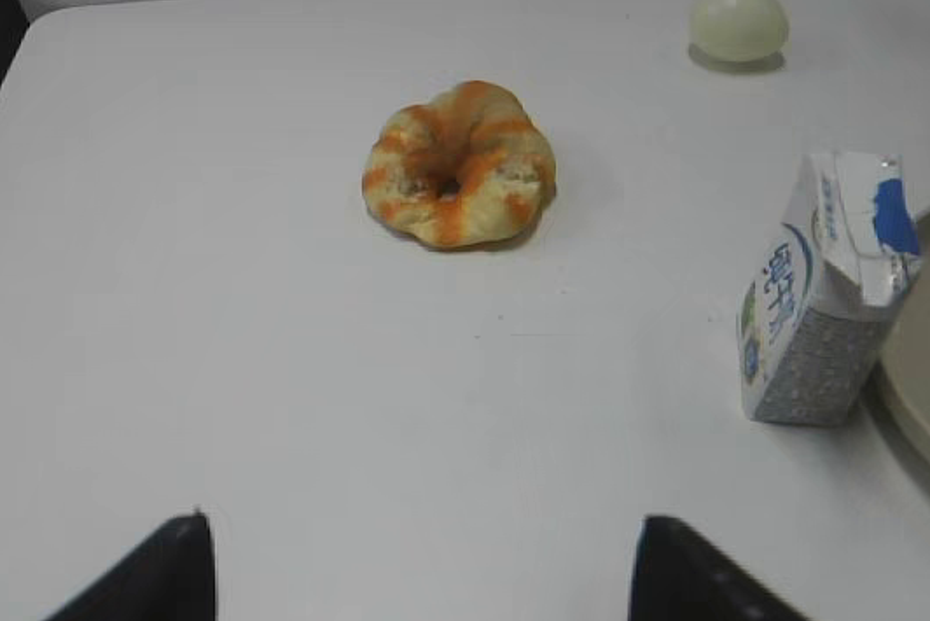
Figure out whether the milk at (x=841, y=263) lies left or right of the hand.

Right

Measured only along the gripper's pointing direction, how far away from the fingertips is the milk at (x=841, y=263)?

7 inches

